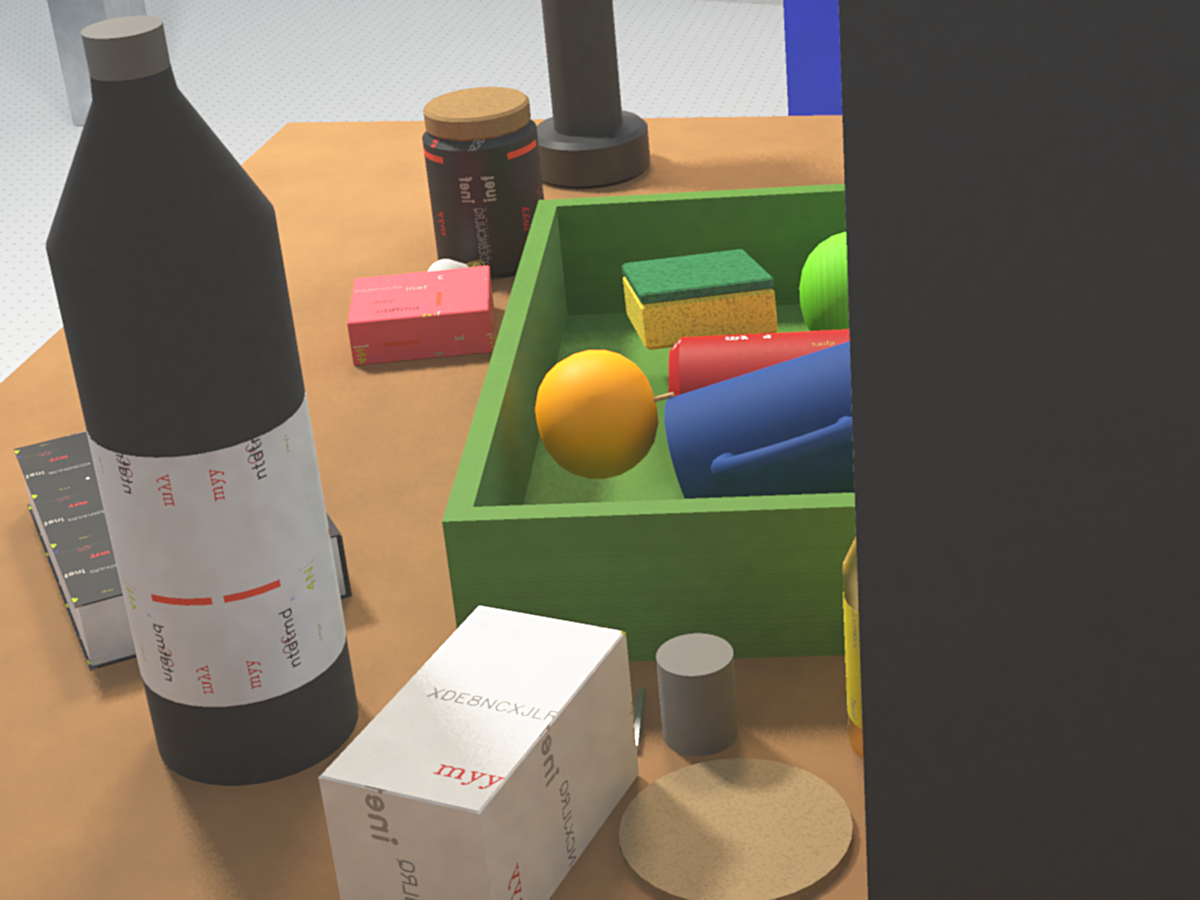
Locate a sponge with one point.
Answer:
[698, 297]

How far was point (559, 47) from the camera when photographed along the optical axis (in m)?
1.44

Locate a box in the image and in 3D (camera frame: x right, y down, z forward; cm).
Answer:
(421, 315), at (-10.7, -8.0, 120.9)

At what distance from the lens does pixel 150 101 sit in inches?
29.30

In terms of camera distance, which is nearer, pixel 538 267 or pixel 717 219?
pixel 538 267

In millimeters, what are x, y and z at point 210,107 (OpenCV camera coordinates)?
(-767, -674, 3987)

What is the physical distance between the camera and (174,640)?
0.82 metres

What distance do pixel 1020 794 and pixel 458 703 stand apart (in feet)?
0.81

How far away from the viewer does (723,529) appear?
0.87 meters

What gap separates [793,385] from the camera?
0.94m

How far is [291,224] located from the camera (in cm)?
145.4

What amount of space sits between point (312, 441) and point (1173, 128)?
424 millimetres

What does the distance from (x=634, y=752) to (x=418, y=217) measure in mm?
701

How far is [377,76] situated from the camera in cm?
408.0

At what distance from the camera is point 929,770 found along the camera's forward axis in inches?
23.21

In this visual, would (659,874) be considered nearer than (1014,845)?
No

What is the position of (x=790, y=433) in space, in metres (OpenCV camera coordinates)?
(0.088, -0.008, 0.937)

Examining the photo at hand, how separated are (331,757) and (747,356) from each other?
0.30 meters

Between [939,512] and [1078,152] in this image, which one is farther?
[939,512]
